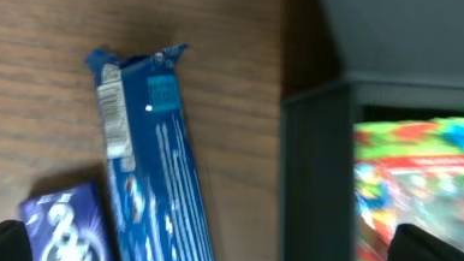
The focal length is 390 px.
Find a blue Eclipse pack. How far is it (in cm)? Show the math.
Position in the image: (164, 241)
Endpoints: (111, 191), (198, 179)
Span in the image = sqrt((198 - 111)^2 + (191 - 179)^2) = 88 px
Actual span: about 4.4 cm
Distance = focal length * actual span / span in the image = 390 * 4.4 / 88 = 19.5 cm
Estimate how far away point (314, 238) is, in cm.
20.1
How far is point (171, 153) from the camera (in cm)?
19.2
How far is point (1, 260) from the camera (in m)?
0.08
